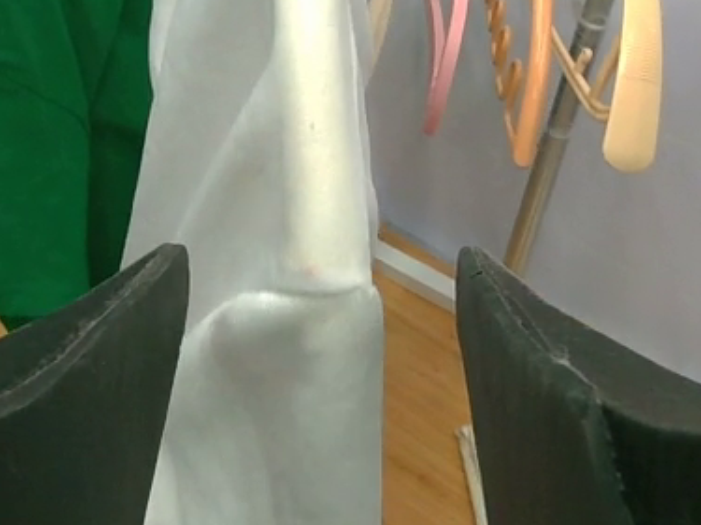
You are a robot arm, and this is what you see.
the on-screen vertical direction for getting the green t-shirt at x=43, y=94 to the white t-shirt at x=264, y=520 is down
Since the white t-shirt at x=264, y=520 won't move, the green t-shirt at x=43, y=94 must go to the right in the image to meet it.
the depth move for the white t-shirt at x=264, y=520 to reach the green t-shirt at x=43, y=94, relative to the camera, is farther
